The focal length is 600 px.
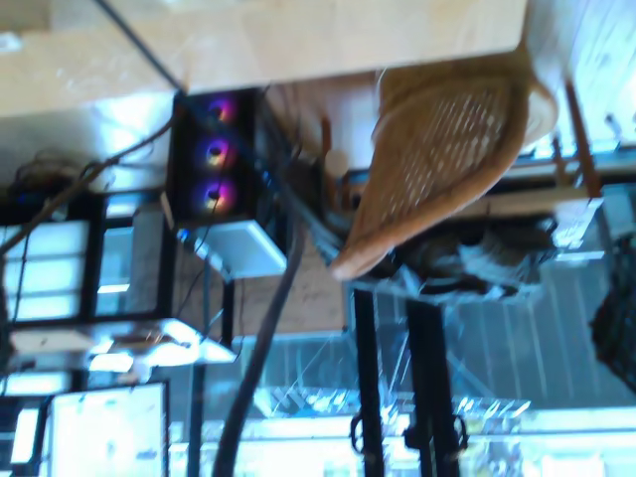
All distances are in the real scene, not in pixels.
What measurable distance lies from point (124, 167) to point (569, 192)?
150.9 cm

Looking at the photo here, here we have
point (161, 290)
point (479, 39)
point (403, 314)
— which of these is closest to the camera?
point (479, 39)

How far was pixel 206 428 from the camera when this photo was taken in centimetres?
243.7

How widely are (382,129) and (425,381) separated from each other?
1.172m

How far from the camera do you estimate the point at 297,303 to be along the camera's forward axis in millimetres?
2288

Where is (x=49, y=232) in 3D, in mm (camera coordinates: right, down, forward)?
(-1073, -42, 2455)

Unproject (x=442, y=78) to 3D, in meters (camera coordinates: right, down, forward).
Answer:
(0.263, -0.340, 1.258)

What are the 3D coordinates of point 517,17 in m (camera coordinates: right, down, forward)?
(0.184, -0.206, 0.557)

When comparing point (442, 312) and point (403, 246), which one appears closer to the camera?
point (403, 246)

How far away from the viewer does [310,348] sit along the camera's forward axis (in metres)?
2.898

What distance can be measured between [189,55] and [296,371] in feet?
8.071

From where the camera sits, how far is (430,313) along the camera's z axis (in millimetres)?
2242

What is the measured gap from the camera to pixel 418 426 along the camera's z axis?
2193 millimetres

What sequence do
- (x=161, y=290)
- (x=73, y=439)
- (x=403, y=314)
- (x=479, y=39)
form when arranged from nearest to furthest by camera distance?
1. (x=479, y=39)
2. (x=161, y=290)
3. (x=73, y=439)
4. (x=403, y=314)

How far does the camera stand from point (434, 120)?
1.213 m

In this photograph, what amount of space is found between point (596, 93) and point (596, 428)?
1.749 metres

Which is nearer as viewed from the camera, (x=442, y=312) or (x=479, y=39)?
(x=479, y=39)

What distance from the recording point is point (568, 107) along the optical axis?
1631 mm

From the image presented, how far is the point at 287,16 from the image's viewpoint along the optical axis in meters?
0.546

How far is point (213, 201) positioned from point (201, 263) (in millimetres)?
305

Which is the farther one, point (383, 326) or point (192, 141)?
point (383, 326)

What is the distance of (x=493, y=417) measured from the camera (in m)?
2.792

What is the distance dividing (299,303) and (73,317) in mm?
893
